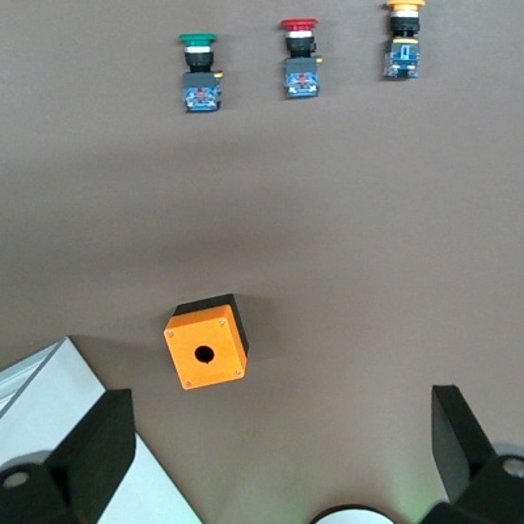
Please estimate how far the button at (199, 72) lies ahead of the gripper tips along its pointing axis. Roughly 37.3 centimetres.
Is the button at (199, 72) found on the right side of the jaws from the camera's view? No.
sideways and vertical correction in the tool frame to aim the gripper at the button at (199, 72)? Left: 10.4 centimetres, then up: 15.9 centimetres.
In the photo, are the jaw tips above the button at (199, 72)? No.
